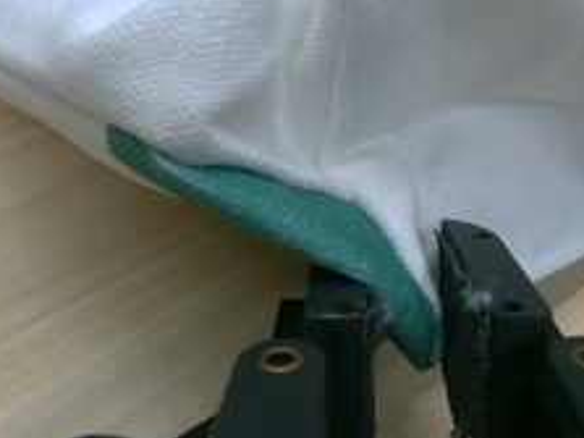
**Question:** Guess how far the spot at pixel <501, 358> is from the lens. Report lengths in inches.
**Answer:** 2.9 inches

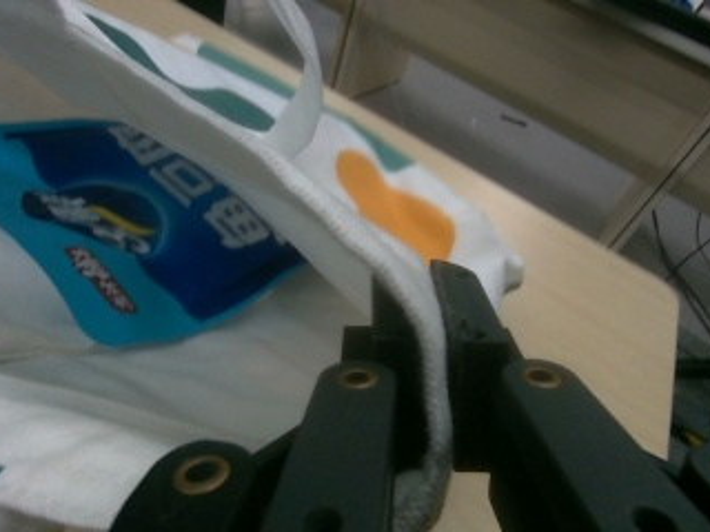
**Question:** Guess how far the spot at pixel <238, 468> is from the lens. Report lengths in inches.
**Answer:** 2.3 inches

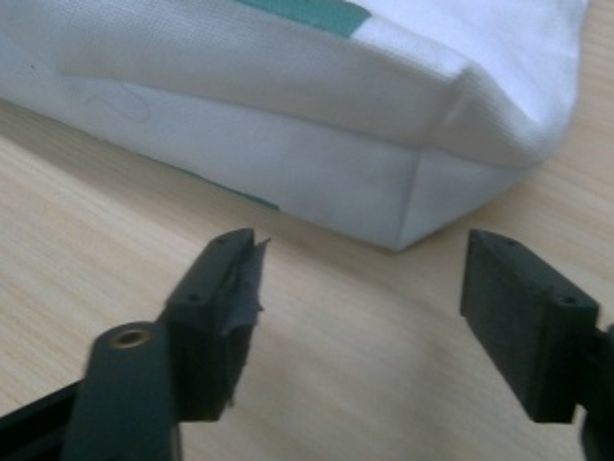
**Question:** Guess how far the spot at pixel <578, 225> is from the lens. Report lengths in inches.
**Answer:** 5.5 inches

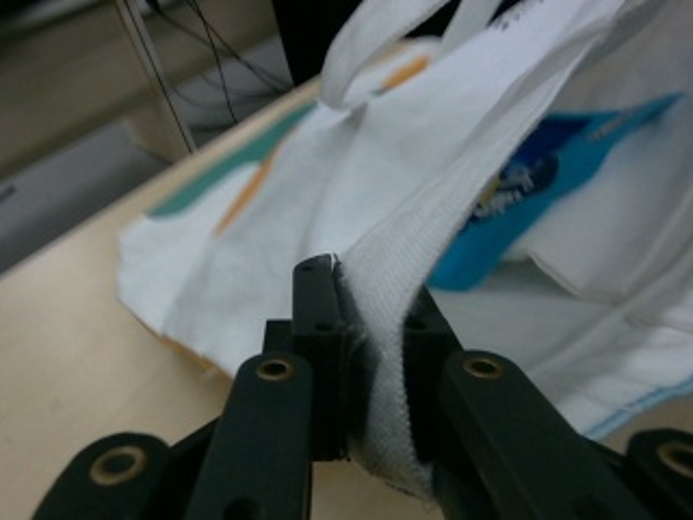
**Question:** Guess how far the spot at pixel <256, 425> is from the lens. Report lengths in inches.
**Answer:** 2.3 inches

